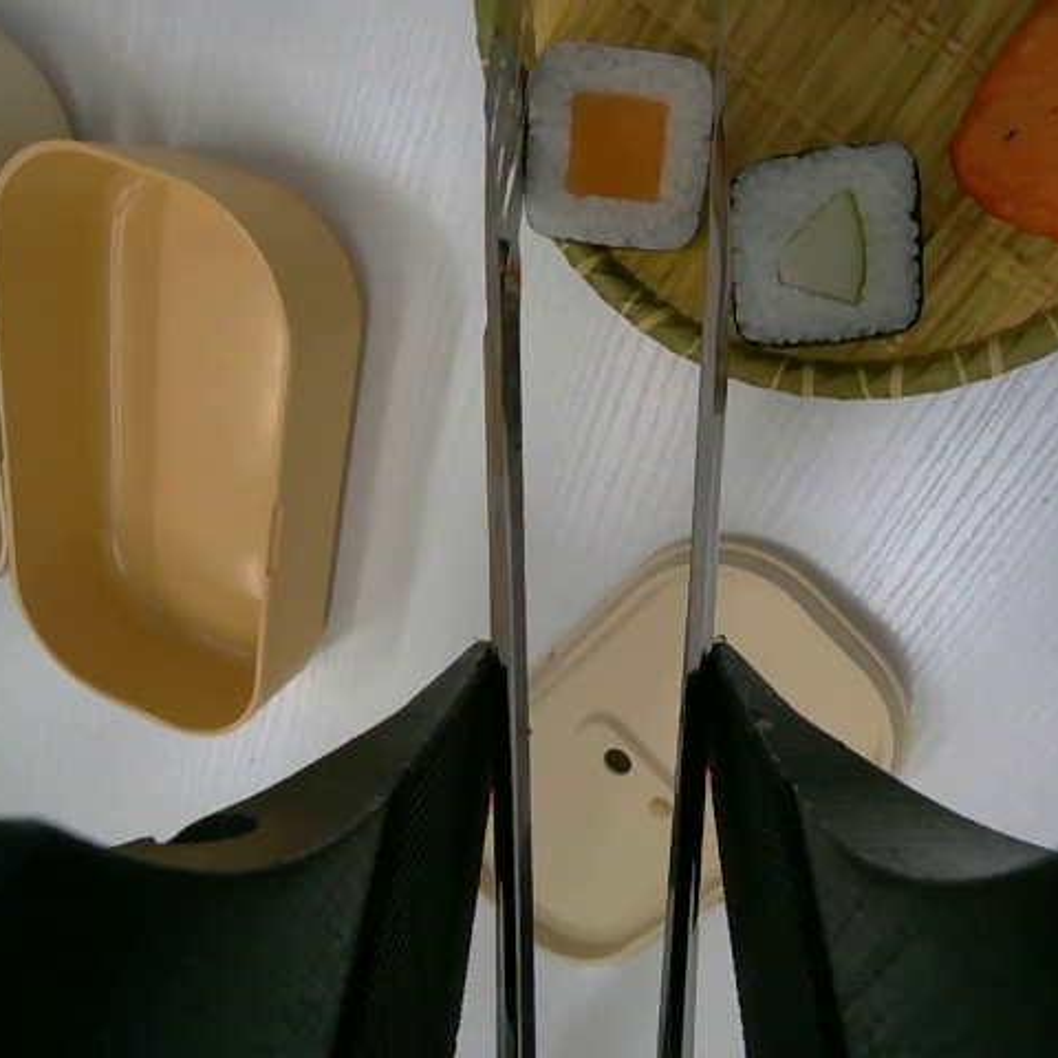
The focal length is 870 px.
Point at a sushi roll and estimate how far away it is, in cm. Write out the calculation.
Location: (825, 221)
Edges: (823, 151), (831, 342)
Size in pixels = √((831 - 823)² + (342 - 151)²) = 191 px
Real size ≈ 4.0 cm
Distance = focal length · real size / size in pixels = 870 · 4.0 / 191 = 18.2 cm
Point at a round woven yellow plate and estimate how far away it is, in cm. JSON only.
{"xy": [825, 71], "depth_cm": 19.8}
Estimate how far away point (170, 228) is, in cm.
26.8
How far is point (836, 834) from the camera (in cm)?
7.1
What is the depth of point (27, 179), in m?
0.24
